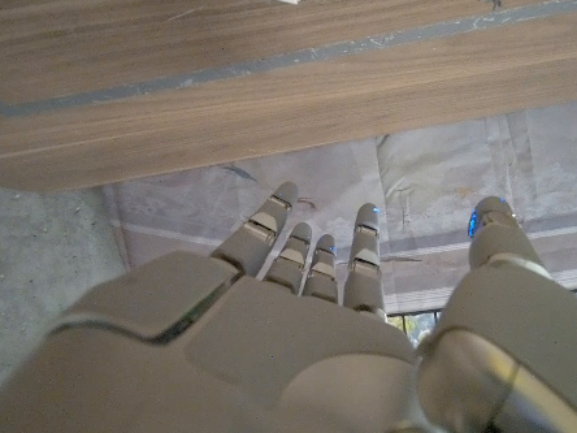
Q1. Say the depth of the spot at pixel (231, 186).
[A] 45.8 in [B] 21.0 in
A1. B

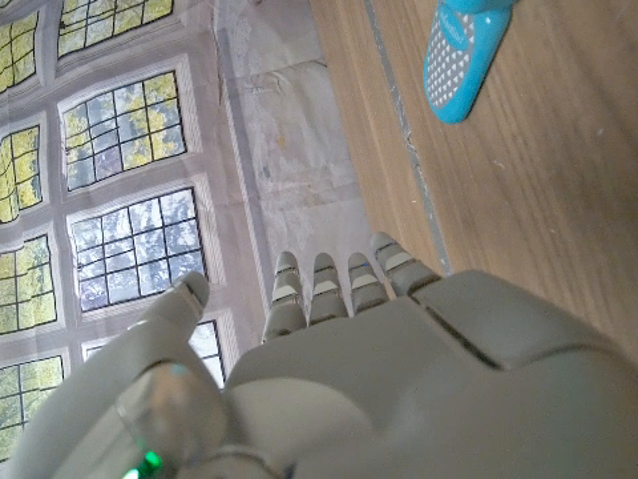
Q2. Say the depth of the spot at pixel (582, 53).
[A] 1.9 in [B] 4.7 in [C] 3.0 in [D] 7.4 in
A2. B

